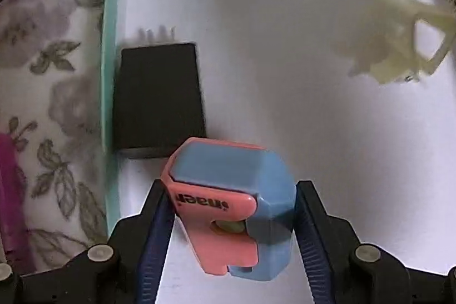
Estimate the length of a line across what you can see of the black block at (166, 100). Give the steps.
Real size ≈ 4.1 cm
Edge pixels: (113, 106), (201, 97)
Size in pixels = √((201 − 113)² + (106 − 97)²) = 88 px
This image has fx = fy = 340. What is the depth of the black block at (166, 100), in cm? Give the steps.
Distance from the camera = focal length × real size / size in pixels = 340 × 4.1 / 88 = 15.8 cm
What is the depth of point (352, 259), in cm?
7.4
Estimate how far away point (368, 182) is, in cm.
17.3
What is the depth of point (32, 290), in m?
0.065
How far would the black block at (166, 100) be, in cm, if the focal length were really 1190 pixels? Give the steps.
Distance from the camera = focal length × real size / size in pixels = 1190 × 4.1 / 88 = 55.4 cm
